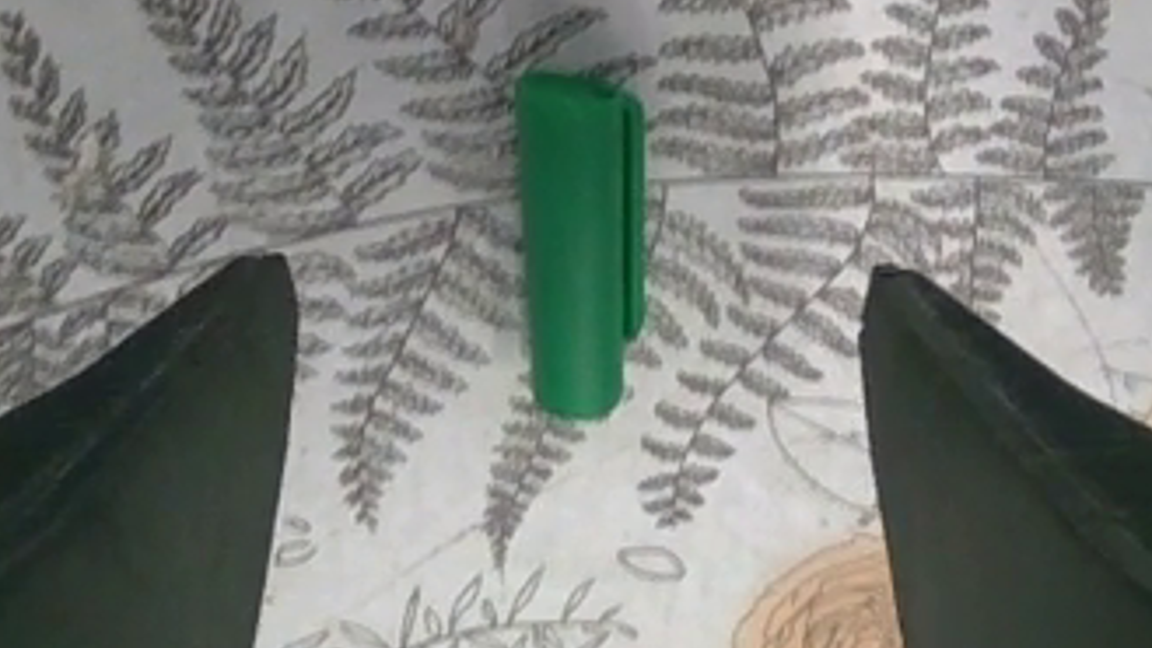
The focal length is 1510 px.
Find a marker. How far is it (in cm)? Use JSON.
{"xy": [583, 127], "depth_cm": 16.4}
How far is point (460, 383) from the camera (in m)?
0.183
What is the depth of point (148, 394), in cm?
10.5
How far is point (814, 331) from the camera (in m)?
0.187
